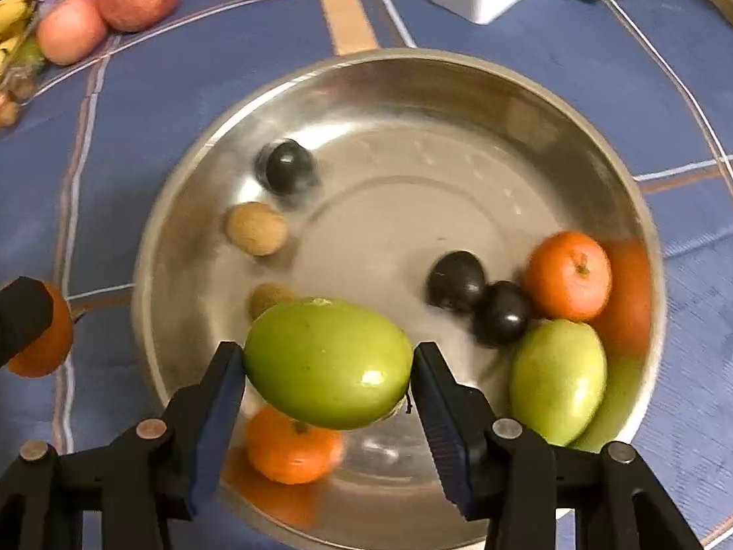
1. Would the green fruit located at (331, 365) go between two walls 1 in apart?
nope
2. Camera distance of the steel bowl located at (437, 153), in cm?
The camera is 19.8 cm from the steel bowl located at (437, 153).
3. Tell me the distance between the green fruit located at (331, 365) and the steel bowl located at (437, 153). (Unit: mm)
Around 138 mm, point to point.
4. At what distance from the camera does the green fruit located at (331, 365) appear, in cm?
Looks like 9.9 cm.
